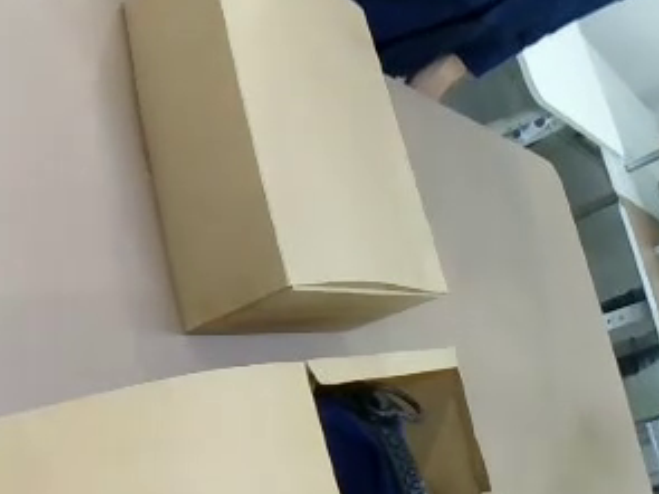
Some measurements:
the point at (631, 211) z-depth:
92 inches
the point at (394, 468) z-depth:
18 inches
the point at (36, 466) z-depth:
12 inches
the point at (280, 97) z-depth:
19 inches
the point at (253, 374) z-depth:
15 inches
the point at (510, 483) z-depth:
29 inches
